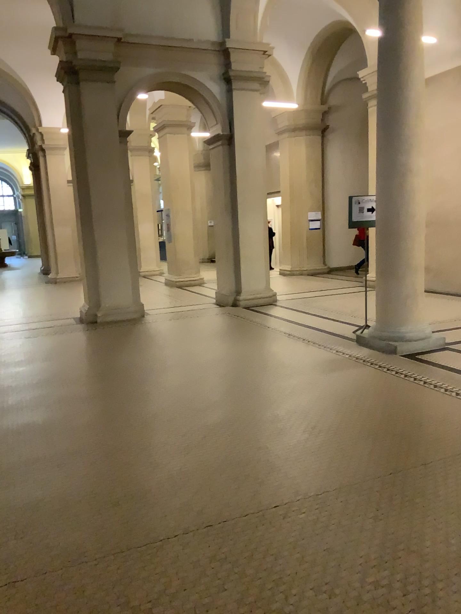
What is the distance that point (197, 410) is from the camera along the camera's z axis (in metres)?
4.24

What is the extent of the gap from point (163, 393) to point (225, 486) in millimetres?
1793

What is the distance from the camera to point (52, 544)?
2.53m

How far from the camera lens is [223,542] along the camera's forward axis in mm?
2477

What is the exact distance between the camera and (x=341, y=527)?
2547 millimetres

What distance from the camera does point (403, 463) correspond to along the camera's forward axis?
3178mm

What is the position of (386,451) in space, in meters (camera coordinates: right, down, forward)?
(1.03, 0.99, 3.35)

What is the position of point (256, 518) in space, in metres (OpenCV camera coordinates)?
(0.14, 1.14, 2.66)

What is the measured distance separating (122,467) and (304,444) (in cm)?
124

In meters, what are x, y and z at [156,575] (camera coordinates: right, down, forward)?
(-0.33, 1.22, 2.26)

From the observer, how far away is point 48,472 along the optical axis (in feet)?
10.8

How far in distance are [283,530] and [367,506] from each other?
1.64 ft

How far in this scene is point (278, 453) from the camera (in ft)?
11.1

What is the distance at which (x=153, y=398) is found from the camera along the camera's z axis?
4.55m

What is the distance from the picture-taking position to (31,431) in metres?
3.95
